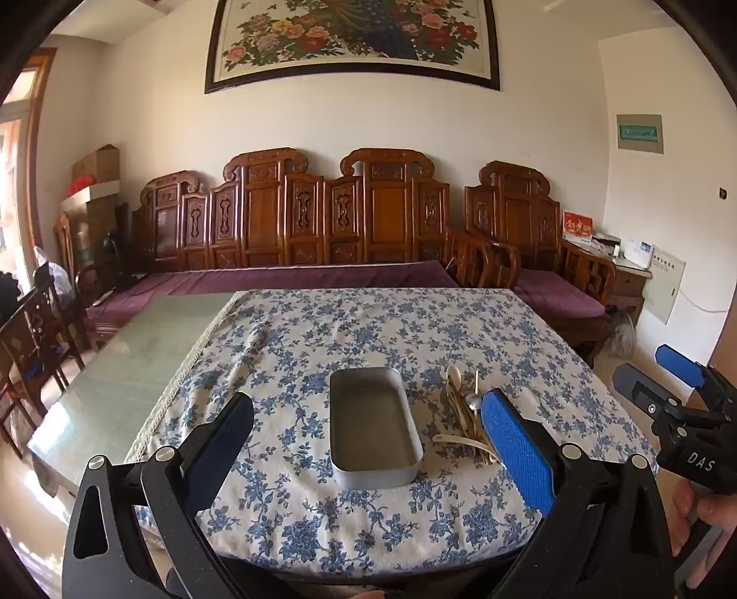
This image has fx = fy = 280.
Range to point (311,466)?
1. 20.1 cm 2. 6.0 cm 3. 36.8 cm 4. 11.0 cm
3.

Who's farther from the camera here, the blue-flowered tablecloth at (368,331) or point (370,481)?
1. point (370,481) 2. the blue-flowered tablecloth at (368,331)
2.

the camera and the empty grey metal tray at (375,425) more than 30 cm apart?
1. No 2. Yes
2.

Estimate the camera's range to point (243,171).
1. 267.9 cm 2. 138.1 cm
2.

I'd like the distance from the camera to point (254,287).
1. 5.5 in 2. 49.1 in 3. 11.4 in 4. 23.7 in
2.

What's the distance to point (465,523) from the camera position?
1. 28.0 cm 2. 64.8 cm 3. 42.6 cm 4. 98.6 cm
1.

